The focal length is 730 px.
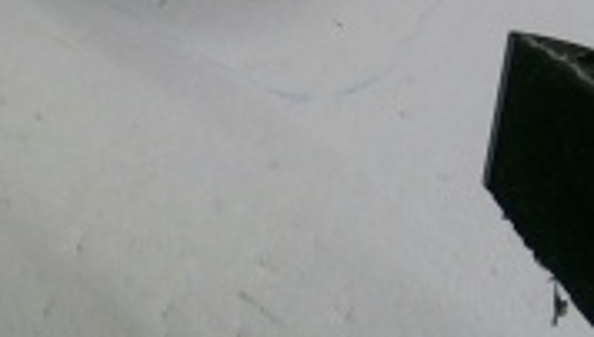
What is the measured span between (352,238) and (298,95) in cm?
5.3

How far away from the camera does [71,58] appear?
21.9cm

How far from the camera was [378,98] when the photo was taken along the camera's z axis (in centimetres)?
23.6

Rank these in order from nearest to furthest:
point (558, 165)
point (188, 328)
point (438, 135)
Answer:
point (558, 165) < point (188, 328) < point (438, 135)

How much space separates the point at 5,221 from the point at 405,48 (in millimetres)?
144

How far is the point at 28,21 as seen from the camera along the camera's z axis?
0.23m

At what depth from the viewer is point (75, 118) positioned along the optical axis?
0.20m

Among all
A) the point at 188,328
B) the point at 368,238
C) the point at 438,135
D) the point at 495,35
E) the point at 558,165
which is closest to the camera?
the point at 558,165

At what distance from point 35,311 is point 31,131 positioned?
56mm

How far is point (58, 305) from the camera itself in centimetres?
16.9

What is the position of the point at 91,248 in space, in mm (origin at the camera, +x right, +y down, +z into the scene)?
(-52, 20, 181)

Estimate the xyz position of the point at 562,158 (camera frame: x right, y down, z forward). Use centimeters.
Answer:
(3.4, -0.2, 10.3)

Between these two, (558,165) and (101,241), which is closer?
(558,165)

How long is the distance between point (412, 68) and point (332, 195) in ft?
0.21

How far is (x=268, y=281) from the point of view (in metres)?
0.19

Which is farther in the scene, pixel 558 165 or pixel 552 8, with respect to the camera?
pixel 552 8

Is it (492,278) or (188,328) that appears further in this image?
(492,278)

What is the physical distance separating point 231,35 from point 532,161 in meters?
0.15

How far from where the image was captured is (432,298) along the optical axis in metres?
0.19

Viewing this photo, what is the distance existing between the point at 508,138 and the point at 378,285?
8.4 cm

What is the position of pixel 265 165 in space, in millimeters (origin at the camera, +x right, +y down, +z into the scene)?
(-10, -1, 209)

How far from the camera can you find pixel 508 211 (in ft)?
0.39

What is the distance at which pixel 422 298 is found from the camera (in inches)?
7.61
